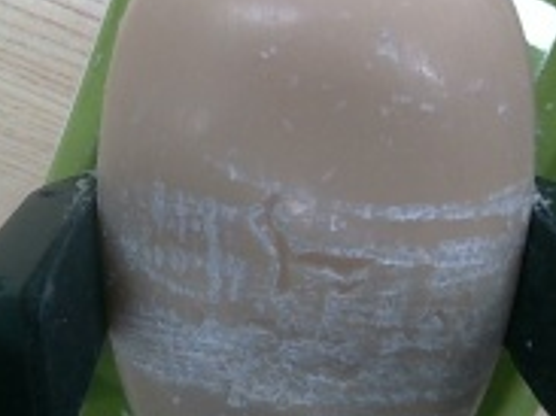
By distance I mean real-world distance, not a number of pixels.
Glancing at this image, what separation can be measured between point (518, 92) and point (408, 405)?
0.04 meters

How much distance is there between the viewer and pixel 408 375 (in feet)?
0.28

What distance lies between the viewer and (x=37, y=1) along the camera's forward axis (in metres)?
0.13

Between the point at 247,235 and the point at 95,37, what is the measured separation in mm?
76

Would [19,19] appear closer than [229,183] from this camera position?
No

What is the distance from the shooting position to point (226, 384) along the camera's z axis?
0.09m

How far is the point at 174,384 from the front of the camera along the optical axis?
0.09 metres

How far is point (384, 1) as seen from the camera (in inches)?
2.89

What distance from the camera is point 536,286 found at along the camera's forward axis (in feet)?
0.29

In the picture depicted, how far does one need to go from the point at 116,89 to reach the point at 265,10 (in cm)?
2.2

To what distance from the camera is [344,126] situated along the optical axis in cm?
7.5

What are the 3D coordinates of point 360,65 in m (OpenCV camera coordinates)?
(0.009, -0.016, 0.074)

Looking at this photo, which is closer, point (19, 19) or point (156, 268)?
point (156, 268)

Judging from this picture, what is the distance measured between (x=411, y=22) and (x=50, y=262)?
4.9 centimetres

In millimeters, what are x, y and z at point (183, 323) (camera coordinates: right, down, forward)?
(-12, 15, 87)

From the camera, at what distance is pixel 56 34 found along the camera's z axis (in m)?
0.14

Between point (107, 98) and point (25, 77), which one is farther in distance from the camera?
point (25, 77)

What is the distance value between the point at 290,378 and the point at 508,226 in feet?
0.11

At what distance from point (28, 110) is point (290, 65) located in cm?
8.5

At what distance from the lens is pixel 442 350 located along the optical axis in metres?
0.09

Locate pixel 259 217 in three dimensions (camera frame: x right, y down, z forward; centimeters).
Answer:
(-0.2, 0.1, 7.9)
